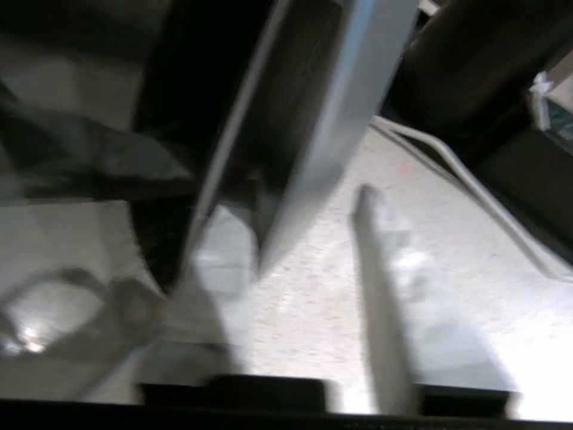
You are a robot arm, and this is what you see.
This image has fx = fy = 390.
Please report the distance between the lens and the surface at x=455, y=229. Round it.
39 centimeters
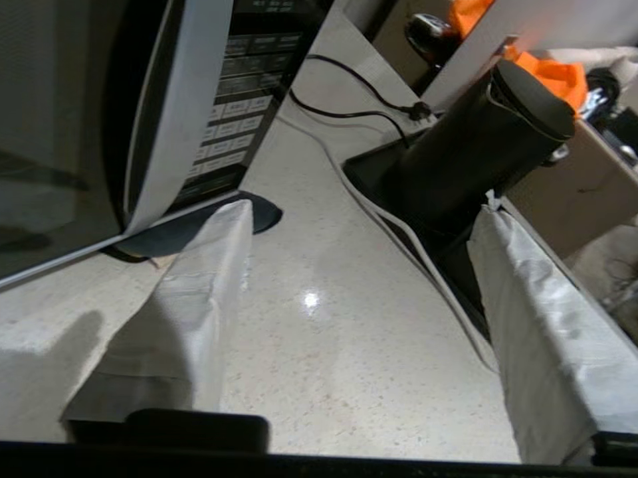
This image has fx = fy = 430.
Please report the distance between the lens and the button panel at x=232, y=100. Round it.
29 centimeters
